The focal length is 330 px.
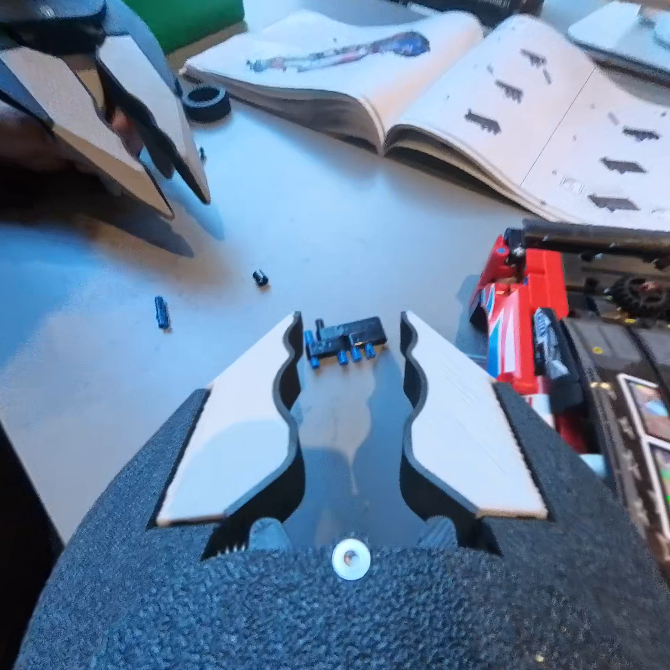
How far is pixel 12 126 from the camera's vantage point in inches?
8.96

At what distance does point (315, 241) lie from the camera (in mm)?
242

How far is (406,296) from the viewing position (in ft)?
0.693

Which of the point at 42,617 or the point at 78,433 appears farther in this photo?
the point at 78,433

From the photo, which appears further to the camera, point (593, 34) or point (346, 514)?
point (593, 34)

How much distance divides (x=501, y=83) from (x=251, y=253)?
24.7 centimetres

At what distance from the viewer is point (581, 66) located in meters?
0.299

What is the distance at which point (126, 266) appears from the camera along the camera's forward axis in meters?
0.242

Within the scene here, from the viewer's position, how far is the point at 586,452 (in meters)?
0.110

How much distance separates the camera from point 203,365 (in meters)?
0.197

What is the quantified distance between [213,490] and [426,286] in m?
0.182

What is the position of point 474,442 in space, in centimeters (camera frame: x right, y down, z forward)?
(3.3, 2.5, 7.4)

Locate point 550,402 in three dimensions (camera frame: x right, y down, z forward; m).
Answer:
(0.083, 0.026, 0.120)

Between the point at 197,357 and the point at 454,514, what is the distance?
0.174m

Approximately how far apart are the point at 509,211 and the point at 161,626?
28.6 centimetres

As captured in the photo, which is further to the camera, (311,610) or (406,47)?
(406,47)

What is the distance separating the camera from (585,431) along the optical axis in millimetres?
113
